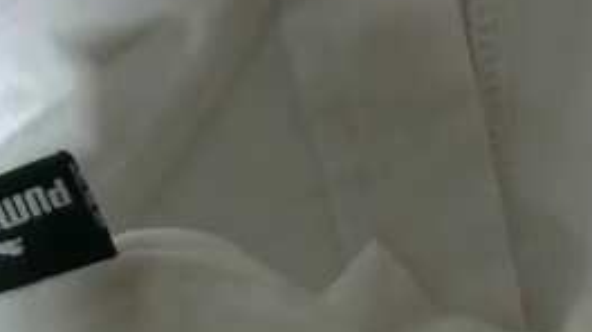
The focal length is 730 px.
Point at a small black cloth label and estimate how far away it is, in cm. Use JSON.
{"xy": [21, 223], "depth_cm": 10.7}
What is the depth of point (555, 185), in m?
0.110
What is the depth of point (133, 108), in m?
0.106
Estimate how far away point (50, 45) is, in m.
0.104
